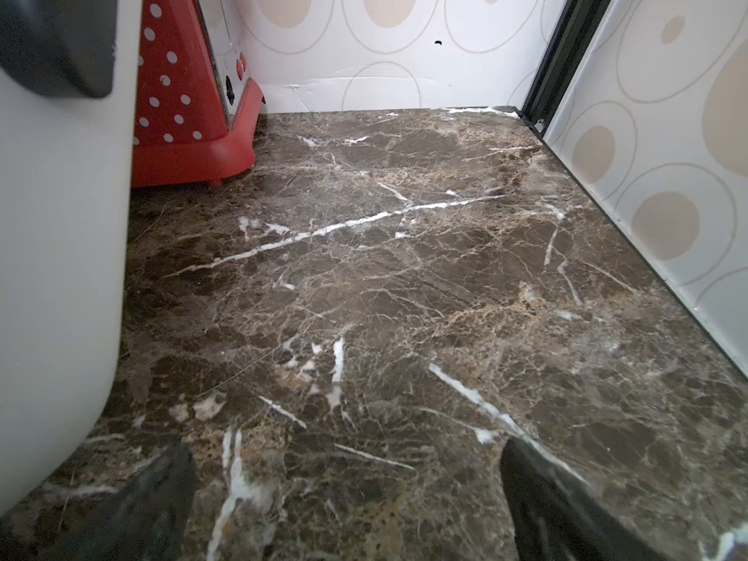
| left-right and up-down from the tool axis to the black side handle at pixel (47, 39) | left by 2.5 inches and up by 3.9 inches |
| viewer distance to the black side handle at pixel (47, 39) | 2.6 inches |
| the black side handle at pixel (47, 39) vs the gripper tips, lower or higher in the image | higher |
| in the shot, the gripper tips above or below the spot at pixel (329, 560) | above |
